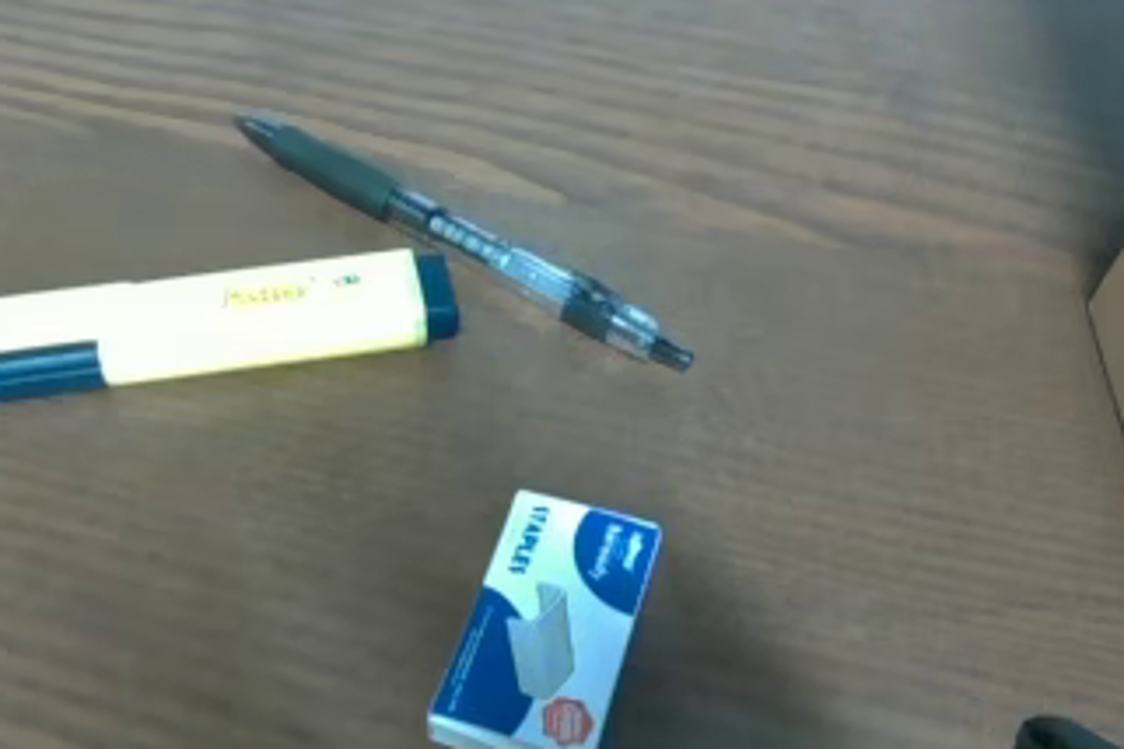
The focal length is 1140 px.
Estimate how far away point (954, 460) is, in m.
0.260
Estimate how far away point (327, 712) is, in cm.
22.0
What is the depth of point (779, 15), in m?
0.369
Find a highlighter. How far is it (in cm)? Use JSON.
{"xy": [117, 334], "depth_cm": 25.9}
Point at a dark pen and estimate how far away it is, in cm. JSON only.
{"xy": [590, 306], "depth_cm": 27.9}
